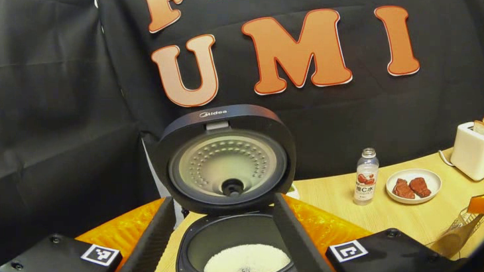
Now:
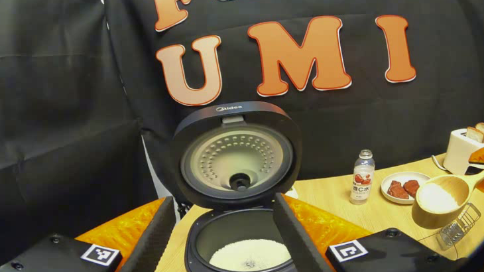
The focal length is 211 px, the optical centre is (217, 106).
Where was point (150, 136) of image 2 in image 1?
[150, 139]
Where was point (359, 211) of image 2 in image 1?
[363, 212]
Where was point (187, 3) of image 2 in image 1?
[180, 3]
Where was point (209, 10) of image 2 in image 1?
[202, 8]
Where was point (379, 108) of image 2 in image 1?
[382, 103]
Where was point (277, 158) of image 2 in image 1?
[270, 163]
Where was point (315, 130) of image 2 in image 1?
[316, 128]
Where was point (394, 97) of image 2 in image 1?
[397, 91]
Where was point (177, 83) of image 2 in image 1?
[173, 85]
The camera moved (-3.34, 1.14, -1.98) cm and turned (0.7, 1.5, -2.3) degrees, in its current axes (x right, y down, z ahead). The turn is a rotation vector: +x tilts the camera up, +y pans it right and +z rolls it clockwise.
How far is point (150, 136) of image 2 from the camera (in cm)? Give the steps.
Match in image 1: (150, 139)
Lens distortion: too large to triangulate
Estimated depth ≈ 111.1 cm
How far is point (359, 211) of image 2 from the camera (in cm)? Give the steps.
Match in image 1: (363, 212)
Lens distortion: too large to triangulate
Estimated depth ≈ 46.8 cm
